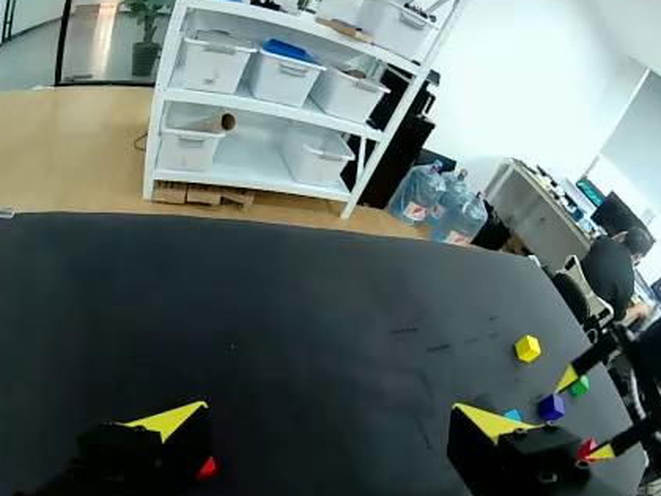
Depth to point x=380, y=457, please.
About 0.26 metres.
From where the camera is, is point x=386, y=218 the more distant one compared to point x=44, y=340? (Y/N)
Y.
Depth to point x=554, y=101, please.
About 2.33 metres.
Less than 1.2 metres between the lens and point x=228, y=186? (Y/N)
N.
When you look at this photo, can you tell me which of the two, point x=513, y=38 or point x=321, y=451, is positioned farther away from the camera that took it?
Point x=513, y=38.
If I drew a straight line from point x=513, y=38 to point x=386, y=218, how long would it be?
About 1.83 metres.
